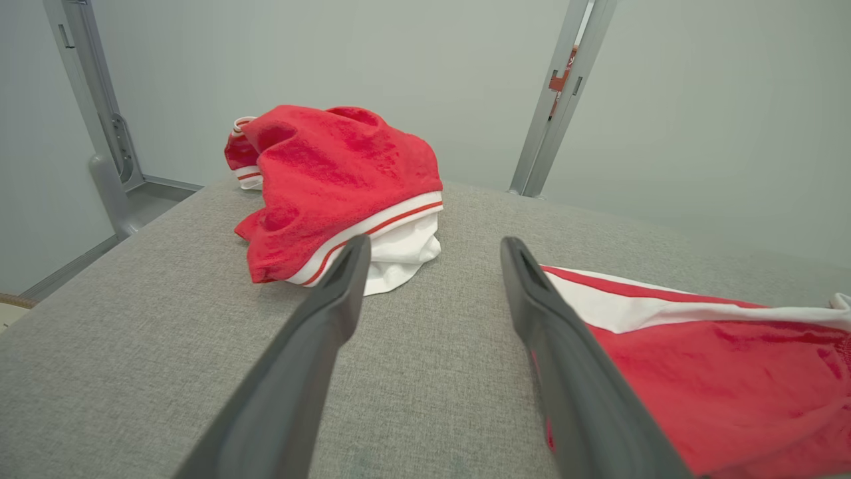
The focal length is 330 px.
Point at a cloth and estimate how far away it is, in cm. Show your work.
Position in the image: (341, 170)
Opposite edges: (264, 199), (442, 203)
Size in the image = sqrt((442 - 264)^2 + (203 - 199)^2) = 178 px
True size ≈ 14.2 cm
Depth = focal length * true size / size in the image = 330 * 14.2 / 178 = 26.3 cm
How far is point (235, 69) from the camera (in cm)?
69.6
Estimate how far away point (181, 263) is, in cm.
25.3
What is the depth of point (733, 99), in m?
0.605
